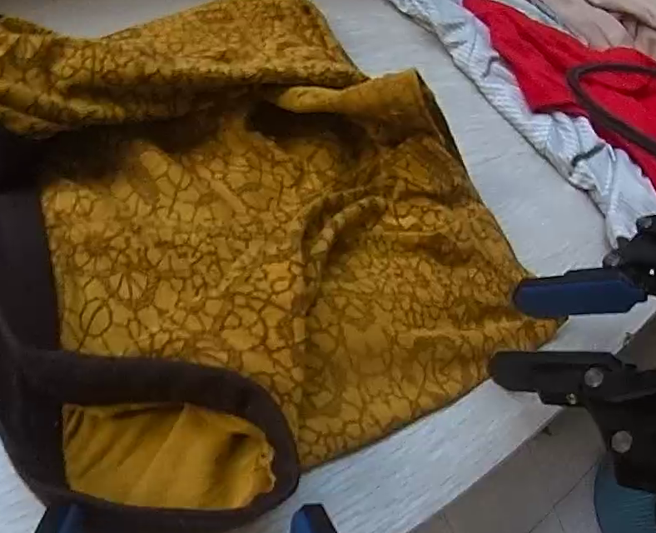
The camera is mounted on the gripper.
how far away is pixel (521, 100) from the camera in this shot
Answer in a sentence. As far as I can tell, pixel (521, 100) is 29.6 centimeters from the camera.
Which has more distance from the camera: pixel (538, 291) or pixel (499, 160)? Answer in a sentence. Between pixel (499, 160) and pixel (538, 291), the greater distance from the camera belongs to pixel (499, 160).
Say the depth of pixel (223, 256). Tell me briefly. The distance from the camera to pixel (223, 256) is 17.3 centimeters.
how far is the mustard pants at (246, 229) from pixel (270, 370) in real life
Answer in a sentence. The mustard pants at (246, 229) lie at a distance from pixel (270, 370) of about 5.7 centimeters.
